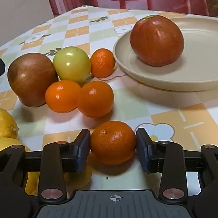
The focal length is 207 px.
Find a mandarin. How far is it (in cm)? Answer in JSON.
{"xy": [112, 142], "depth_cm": 13.0}
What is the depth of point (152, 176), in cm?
14.3
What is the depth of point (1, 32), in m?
1.206
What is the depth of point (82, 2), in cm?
86.1
